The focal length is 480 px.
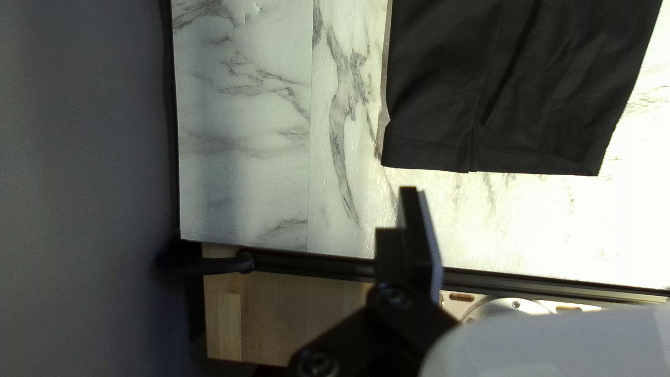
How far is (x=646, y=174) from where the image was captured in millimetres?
477

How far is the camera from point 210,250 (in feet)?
1.942

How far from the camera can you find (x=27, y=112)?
384mm

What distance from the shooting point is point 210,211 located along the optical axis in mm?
577

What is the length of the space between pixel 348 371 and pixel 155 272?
1.717 ft

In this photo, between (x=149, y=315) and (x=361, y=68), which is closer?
(x=361, y=68)

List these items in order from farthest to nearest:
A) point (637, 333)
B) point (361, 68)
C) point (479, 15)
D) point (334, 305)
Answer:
1. point (334, 305)
2. point (361, 68)
3. point (479, 15)
4. point (637, 333)

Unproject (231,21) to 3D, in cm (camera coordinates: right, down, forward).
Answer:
(-11.0, -17.7, 52.2)

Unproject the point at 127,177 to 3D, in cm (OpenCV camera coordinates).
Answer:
(-21.4, -1.1, 50.6)

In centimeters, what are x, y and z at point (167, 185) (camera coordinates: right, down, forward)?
(-19.7, -0.3, 57.4)

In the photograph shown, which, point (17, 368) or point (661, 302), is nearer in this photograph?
point (17, 368)

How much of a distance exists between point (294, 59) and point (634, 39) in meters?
0.336

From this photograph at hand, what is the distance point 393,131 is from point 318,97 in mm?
92

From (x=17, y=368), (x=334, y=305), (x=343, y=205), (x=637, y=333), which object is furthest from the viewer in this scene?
(x=334, y=305)

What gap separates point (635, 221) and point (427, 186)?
8.71 inches

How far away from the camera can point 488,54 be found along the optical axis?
471 mm

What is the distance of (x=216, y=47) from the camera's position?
1.742 feet

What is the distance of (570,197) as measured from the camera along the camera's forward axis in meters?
0.496

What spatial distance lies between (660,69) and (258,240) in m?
0.461

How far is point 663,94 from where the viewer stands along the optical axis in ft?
1.504

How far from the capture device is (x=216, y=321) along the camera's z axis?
622 mm

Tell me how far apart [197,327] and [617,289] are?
20.98 inches

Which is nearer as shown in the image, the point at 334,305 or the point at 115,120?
the point at 115,120
